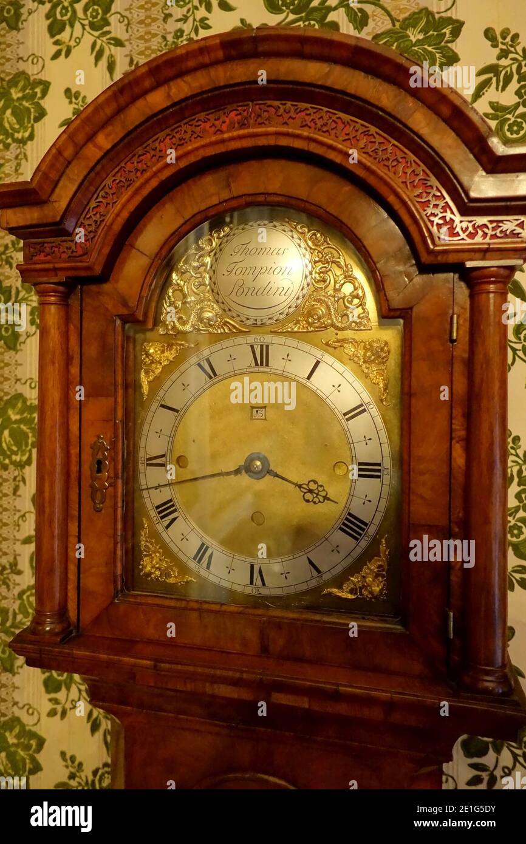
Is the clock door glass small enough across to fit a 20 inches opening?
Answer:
Yes
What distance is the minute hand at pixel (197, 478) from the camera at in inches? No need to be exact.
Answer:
Roughly 29 inches
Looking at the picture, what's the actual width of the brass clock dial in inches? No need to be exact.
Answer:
Roughly 11 inches
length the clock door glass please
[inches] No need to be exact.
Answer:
Roughly 18 inches
